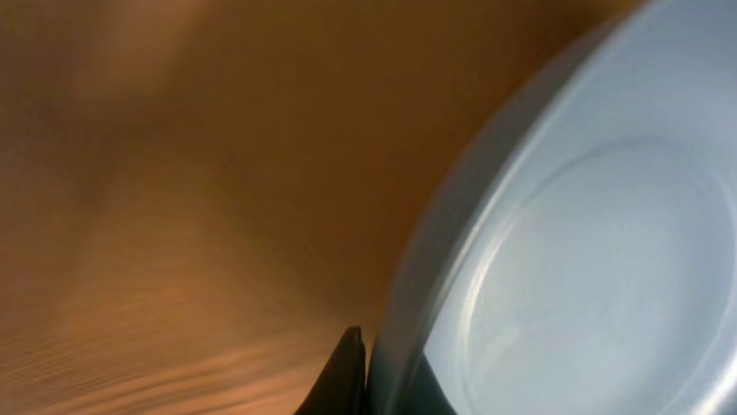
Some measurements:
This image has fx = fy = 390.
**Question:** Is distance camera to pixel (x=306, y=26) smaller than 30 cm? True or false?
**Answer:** True.

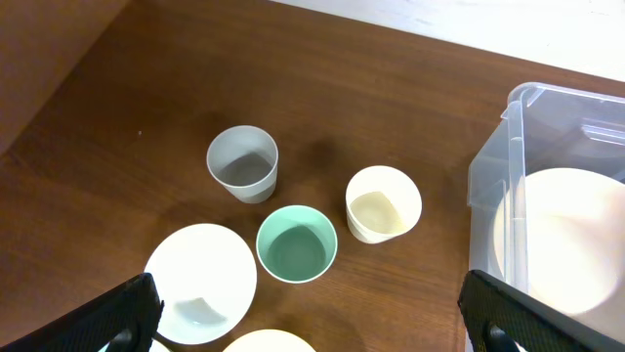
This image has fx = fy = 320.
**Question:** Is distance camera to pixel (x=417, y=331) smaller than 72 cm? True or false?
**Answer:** True.

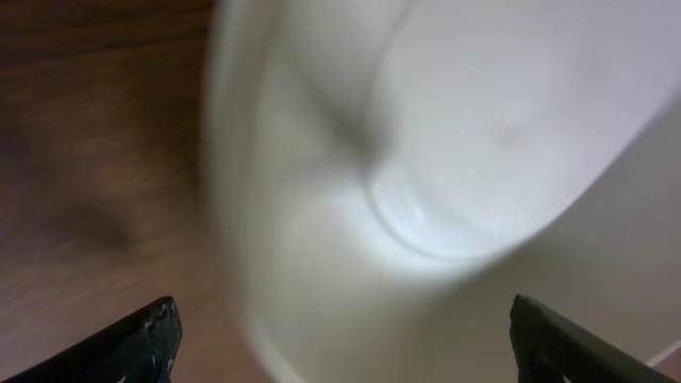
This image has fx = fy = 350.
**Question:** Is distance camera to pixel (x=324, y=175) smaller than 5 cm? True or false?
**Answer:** False.

